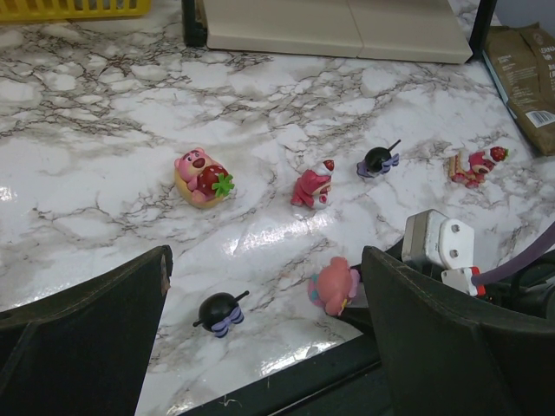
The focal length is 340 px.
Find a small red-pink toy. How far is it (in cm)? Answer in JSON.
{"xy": [313, 186], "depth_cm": 37.3}
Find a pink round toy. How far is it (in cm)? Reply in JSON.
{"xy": [332, 288], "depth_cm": 34.6}
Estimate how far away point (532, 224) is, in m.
0.540
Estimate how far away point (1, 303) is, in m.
0.289
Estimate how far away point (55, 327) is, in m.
0.074
